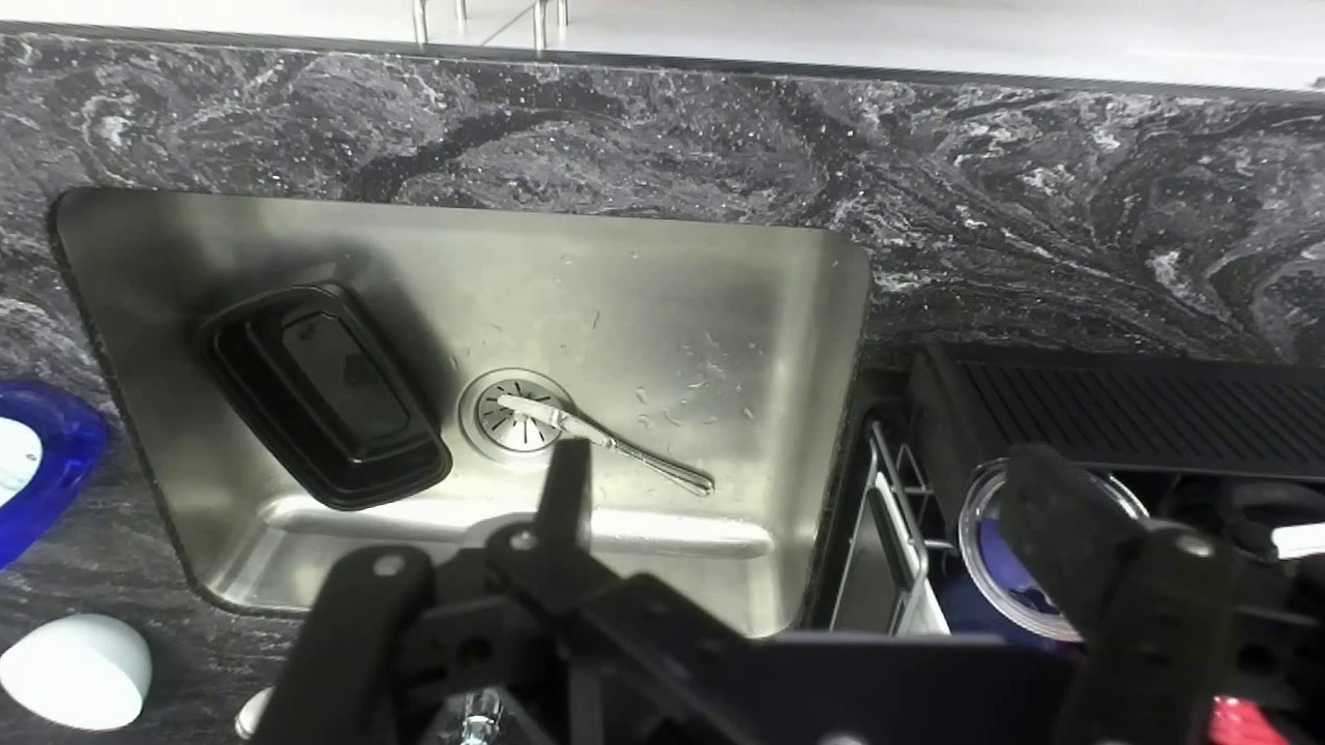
the black container at <319, 389> estimated length (inches) = 8.5
the white bowl at <76, 668> depth from viewpoint (inches) = 25.2
